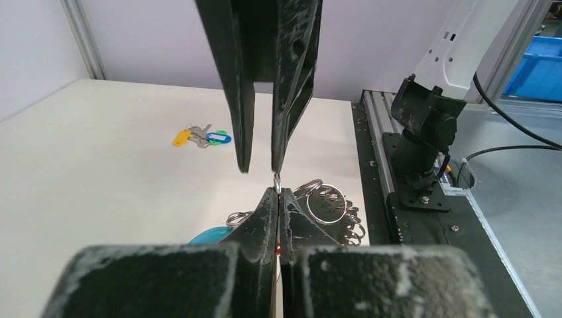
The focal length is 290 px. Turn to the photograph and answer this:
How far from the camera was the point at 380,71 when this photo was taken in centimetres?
70.0

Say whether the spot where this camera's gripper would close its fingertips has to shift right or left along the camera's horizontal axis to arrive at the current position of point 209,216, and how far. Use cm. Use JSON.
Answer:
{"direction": "left", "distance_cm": 10.0}

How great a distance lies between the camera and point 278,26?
158 millimetres

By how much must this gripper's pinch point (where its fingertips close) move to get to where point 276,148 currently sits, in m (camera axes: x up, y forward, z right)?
(0.026, 0.033, -0.002)

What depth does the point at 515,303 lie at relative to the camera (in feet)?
1.01

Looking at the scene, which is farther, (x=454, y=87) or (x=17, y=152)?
(x=17, y=152)

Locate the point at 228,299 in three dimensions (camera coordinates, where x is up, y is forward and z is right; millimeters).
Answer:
(-16, 32, -6)

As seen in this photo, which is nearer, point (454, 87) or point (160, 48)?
point (454, 87)

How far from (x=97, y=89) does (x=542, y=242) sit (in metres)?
0.90

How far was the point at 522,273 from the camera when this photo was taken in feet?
1.12

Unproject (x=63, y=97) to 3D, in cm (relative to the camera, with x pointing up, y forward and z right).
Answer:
(14.6, 64.7, -50.2)

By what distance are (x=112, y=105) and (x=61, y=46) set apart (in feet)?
0.69

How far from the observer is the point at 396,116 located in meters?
0.43

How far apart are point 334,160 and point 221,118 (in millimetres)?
254

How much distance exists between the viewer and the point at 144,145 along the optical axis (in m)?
0.52

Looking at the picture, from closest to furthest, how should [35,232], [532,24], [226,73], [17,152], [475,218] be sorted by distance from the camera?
[226,73], [35,232], [475,218], [17,152], [532,24]

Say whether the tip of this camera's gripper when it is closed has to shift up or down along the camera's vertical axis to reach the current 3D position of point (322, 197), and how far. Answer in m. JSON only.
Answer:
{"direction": "down", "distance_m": 0.036}

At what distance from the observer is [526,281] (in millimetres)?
334

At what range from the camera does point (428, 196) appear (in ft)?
1.39

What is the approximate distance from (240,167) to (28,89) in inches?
26.56

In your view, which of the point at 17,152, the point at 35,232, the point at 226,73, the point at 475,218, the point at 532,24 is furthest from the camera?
the point at 532,24

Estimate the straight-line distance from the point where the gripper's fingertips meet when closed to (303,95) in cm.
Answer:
9.6

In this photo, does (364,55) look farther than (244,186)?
Yes

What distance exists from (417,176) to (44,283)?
50.6 cm

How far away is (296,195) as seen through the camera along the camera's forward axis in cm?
42.8

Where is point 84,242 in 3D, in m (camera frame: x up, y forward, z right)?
(-0.101, 0.353, -0.248)

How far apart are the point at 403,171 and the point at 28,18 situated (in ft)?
2.62
